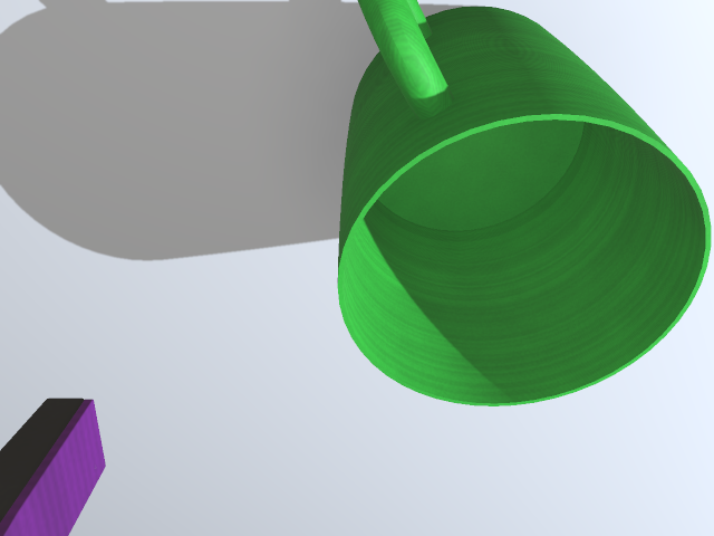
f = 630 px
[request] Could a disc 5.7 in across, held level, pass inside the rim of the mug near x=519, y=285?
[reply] no
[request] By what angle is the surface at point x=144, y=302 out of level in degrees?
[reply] 0°
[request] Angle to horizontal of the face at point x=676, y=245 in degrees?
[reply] 89°
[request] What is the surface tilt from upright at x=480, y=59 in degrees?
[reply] 2°
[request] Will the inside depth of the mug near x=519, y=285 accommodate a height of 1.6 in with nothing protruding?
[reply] yes
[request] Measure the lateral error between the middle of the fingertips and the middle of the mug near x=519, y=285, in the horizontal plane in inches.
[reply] 1.7 in
